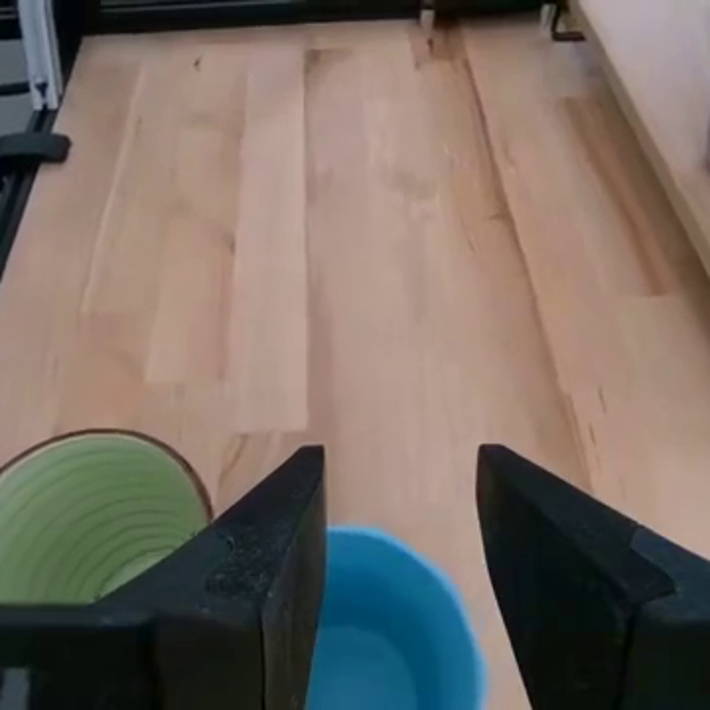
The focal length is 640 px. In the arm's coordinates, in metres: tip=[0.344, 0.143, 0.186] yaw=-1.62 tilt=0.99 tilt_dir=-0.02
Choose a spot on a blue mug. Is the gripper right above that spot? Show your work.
Blue mug: pixel (399, 661)
Where the gripper would land: (394, 679)
Error right in the image ≈ 0.003 m
Error up in the image ≈ 0.006 m
Image right, in the arm's axes = (cos(yaw), sin(yaw)) = (cos(-1.62), sin(-1.62)) = (-0.049, -0.999)
Image up, in the arm's axes = (-sin(yaw), cos(yaw)) = (0.999, -0.049)
Move = error right * image right + error up * image up = 0.003 * (-0.049, -0.999) + 0.006 * (0.999, -0.049) = (0.006, -0.003) m
Target = tip + move = (0.344, 0.143) + (0.006, -0.003) = (0.350, 0.140) m
Distance to move = sqrt(0.006^2 + (-0.003)^2) = 0.007 m
Lined up (within 0.02 m)? 0.007 < 0.02, so yes
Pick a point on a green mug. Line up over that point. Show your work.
Green mug: pixel (91, 505)
Where the gripper would land: (394, 679)
Error right in the image ≈ -0.114 m
Error up in the image ≈ 0.048 m
Image right, in the arm's axes = (cos(yaw), sin(yaw)) = (cos(-1.62), sin(-1.62)) = (-0.049, -0.999)
Image up, in the arm's axes = (-sin(yaw), cos(yaw)) = (0.999, -0.049)
Move = error right * image right + error up * image up = -0.114 * (-0.049, -0.999) + 0.048 * (0.999, -0.049) = (0.054, 0.112) m
Target = tip + move = (0.344, 0.143) + (0.054, 0.112) = (0.398, 0.255) m
Distance to move = sqrt(0.054^2 + 0.112^2) = 0.124 m
Lined up before moving (within 0.02 m)? 0.124 >= 0.02, so no
